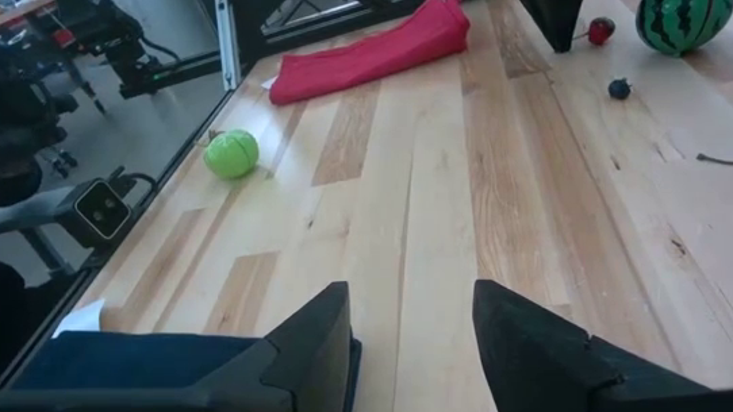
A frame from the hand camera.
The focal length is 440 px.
[INFO] point [206, 230] depth estimate: 37 centimetres.
[INFO] point [571, 160] depth estimate: 30 centimetres.
[INFO] point [287, 27] depth estimate: 74 centimetres.
[INFO] point [89, 3] depth estimate: 69 centimetres.
[INFO] point [304, 381] depth estimate: 6 centimetres.
[INFO] point [290, 358] depth estimate: 7 centimetres.
